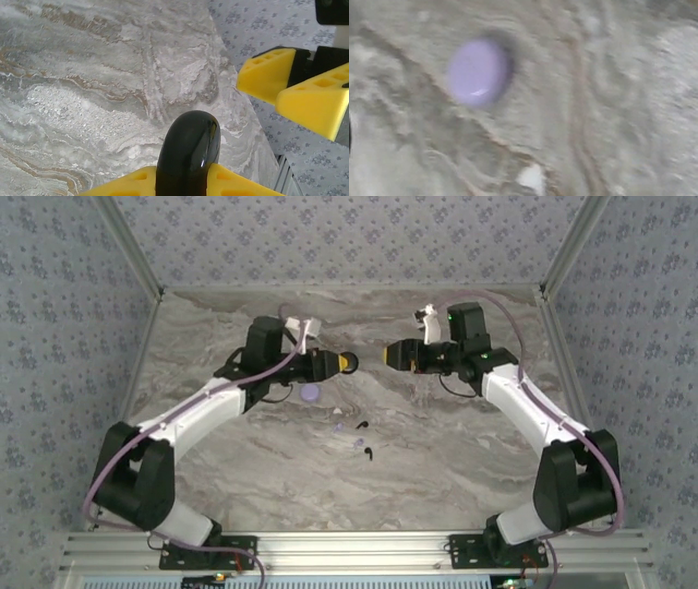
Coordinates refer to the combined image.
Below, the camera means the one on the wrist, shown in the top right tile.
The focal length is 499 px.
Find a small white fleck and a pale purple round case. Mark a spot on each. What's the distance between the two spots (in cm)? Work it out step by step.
Small white fleck: at (531, 180), depth ≈ 31.5 cm
Pale purple round case: at (480, 70), depth ≈ 34.4 cm
Difference in the image plane ≈ 7.5 cm
Depth difference = 34.4 − 31.5 = 2.9 cm
Straight-line distance = √(difference in the image plane² + depth difference²) = √(7.5² + 2.9²) = 8.0 cm
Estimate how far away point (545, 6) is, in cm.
34.7
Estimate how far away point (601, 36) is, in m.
0.31
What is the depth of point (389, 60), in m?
0.45
